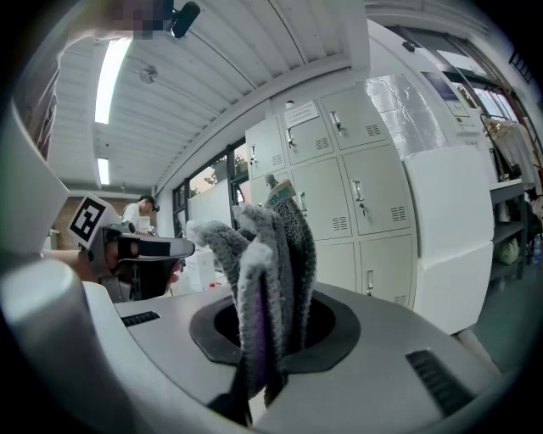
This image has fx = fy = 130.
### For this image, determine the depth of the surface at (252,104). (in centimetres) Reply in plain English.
The surface at (252,104) appears at a camera distance of 141.3 cm.

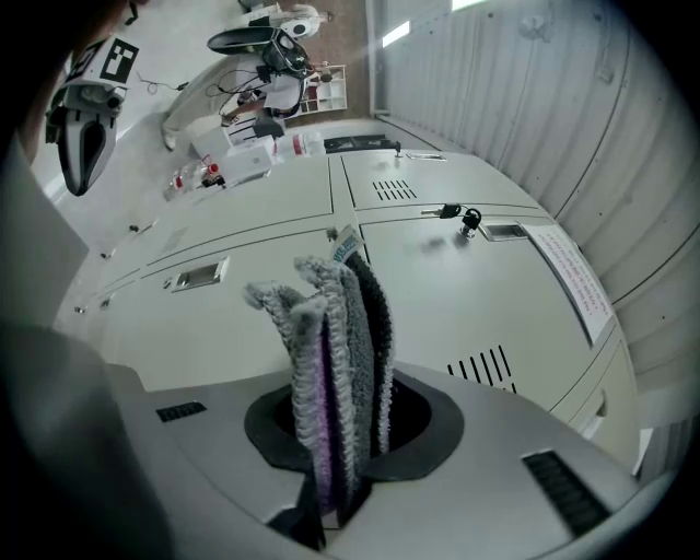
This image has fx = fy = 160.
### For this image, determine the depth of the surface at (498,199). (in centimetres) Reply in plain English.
The surface at (498,199) appears at a camera distance of 24.6 cm.

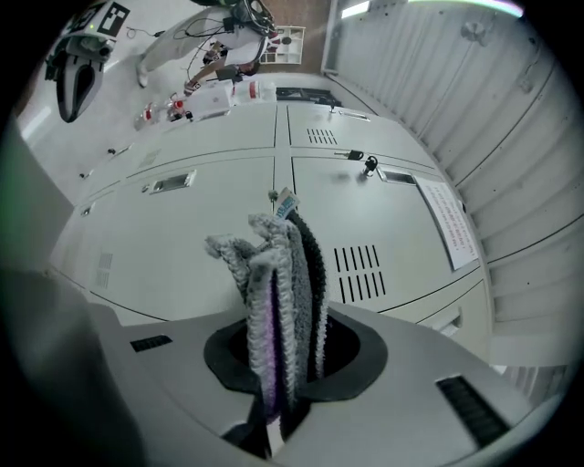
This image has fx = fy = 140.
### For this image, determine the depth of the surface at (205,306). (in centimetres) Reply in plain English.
The surface at (205,306) appears at a camera distance of 12.9 cm.

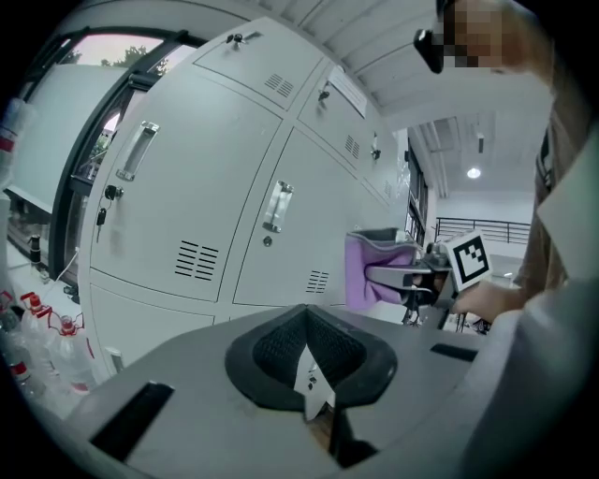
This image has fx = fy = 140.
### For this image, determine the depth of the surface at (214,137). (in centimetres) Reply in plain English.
The surface at (214,137) appears at a camera distance of 20.3 cm.

